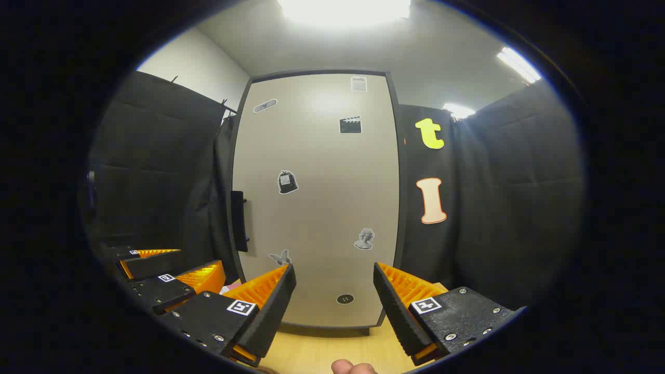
Checking: how far is pixel [242, 214] from my camera right now, in m? Tell me briefly.
0.309 m from the camera.
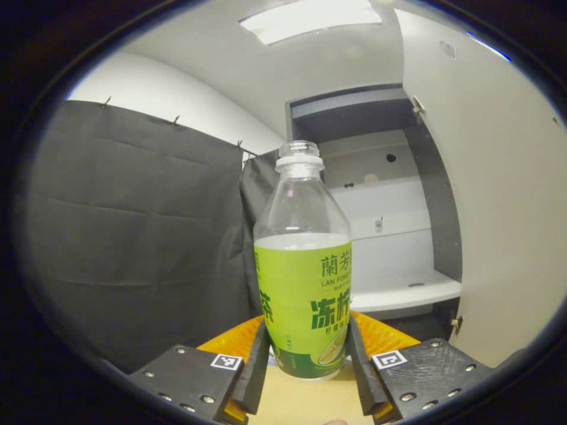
Checking: how far is the open cabinet at [392, 236] from my camera right now, in m? Tell me briefly.
0.372 m from the camera.
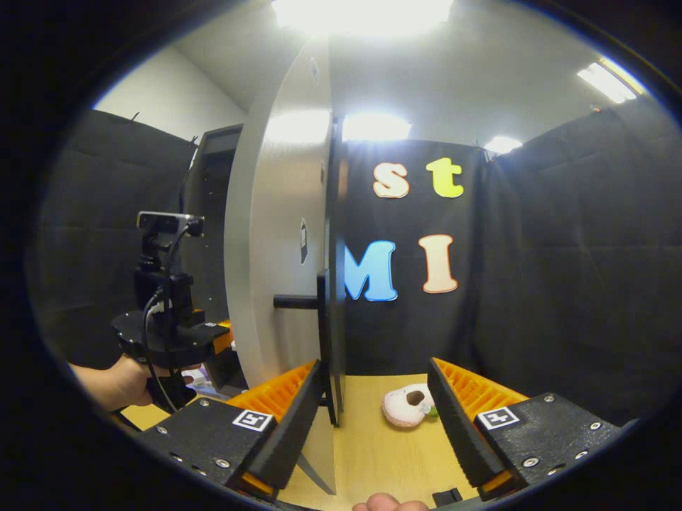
Checking: how far is pixel [379, 299] from my camera right now, in m? Tell me briefly.
0.890 m from the camera.
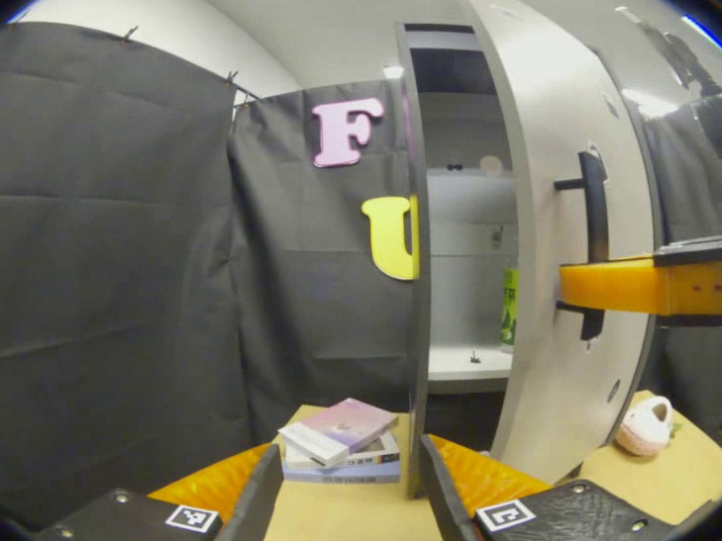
Checking: how far is pixel [498, 154] from my camera right now, in m? Tell me briefly.
0.662 m from the camera.
